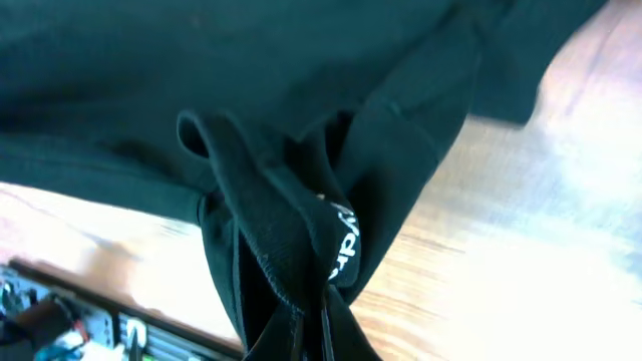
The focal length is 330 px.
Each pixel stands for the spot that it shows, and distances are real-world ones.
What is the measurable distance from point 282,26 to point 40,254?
1.735 ft

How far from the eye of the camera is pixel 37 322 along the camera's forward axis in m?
0.430

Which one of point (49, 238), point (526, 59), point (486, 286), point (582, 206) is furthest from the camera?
point (49, 238)

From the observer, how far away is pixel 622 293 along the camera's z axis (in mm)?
273

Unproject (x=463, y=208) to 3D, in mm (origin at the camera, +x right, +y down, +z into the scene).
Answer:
(133, 26, 295)

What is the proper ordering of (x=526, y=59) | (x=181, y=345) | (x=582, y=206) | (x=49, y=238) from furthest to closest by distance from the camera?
(x=49, y=238)
(x=181, y=345)
(x=582, y=206)
(x=526, y=59)

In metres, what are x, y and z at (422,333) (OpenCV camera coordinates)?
(0.111, 0.162, 0.341)

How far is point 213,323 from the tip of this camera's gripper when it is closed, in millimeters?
399

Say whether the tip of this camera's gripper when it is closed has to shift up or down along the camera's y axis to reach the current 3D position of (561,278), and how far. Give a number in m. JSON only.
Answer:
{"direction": "down", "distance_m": 0.052}

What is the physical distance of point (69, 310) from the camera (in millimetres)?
470

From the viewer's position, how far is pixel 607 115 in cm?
24.4

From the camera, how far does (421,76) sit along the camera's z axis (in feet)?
0.798

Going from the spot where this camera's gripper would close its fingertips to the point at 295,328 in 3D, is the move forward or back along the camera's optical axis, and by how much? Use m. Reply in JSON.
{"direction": "back", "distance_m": 0.029}

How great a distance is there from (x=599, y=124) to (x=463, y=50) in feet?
0.394

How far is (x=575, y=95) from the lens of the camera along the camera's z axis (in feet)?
0.811

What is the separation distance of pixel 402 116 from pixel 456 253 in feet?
0.490

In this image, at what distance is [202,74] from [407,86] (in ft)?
0.675

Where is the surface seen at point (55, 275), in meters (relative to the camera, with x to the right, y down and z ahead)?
(-0.419, 0.153, 0.515)

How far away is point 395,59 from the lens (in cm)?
27.0

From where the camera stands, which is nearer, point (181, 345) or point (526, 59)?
point (526, 59)

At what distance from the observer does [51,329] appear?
438mm

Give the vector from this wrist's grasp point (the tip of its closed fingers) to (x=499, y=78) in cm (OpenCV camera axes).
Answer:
(14.0, -11.3, 15.4)

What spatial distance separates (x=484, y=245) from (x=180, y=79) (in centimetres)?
34.0

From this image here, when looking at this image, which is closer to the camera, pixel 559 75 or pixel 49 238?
pixel 559 75

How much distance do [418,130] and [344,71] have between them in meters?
0.091

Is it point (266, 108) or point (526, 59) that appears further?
point (266, 108)

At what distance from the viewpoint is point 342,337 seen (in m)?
0.062
